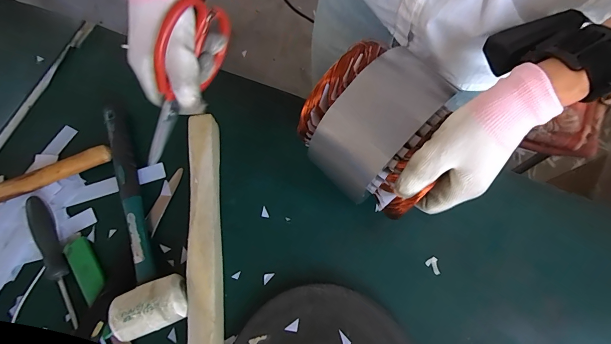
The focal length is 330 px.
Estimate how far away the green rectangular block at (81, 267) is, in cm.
36.8
